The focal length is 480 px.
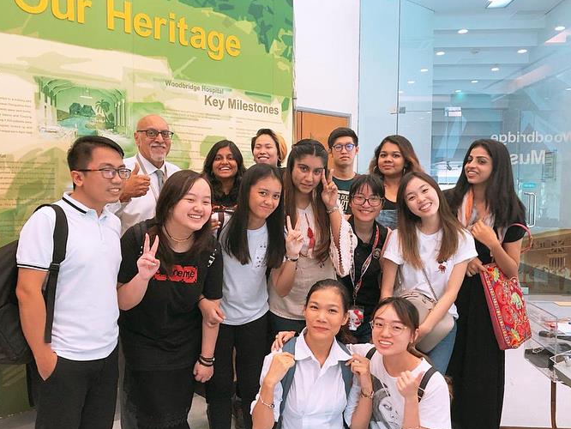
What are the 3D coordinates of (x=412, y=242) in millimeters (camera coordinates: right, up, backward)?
(629, -138, -2351)

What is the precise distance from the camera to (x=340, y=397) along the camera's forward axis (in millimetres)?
1984

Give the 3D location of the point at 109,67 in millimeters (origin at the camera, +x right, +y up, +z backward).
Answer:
(-1299, 1083, -3536)

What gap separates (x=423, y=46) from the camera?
6.47m

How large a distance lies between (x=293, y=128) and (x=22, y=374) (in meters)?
3.35

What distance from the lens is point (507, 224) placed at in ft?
8.19

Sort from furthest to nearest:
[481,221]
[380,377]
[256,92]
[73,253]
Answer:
1. [256,92]
2. [481,221]
3. [380,377]
4. [73,253]

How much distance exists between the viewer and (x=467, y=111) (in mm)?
6433

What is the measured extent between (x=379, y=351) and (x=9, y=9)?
3033 mm

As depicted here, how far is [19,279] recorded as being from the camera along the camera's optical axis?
5.47 ft

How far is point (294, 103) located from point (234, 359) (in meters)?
3.21

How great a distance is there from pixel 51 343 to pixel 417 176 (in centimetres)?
176

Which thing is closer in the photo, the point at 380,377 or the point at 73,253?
the point at 73,253

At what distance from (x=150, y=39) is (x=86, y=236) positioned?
2.50 m

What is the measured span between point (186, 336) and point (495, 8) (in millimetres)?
6292

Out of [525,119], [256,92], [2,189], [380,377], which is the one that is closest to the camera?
[380,377]

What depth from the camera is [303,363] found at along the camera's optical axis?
79.1 inches

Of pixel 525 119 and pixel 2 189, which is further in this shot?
pixel 525 119

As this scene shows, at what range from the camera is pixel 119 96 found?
3.60m

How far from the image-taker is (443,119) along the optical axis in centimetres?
648

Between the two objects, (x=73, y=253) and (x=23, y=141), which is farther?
(x=23, y=141)

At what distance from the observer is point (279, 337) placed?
2.06 m

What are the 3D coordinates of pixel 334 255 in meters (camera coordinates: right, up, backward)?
(0.24, -0.20, -2.35)
